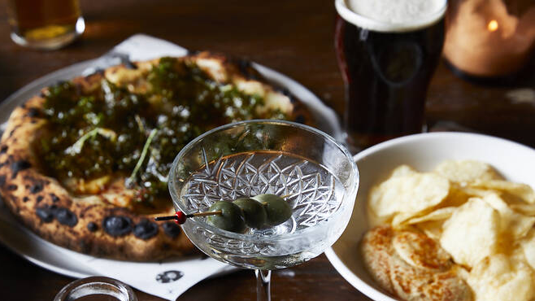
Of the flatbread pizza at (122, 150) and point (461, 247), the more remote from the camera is the flatbread pizza at (122, 150).
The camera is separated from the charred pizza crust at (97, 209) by 32.6 in.
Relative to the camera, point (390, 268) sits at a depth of 30.0 in.
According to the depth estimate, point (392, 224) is 31.5 in from the camera.
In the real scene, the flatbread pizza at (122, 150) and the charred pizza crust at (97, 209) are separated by 3.2 in, point to point.
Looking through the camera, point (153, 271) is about 31.9 in away.
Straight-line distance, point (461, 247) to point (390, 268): 1.9 in.
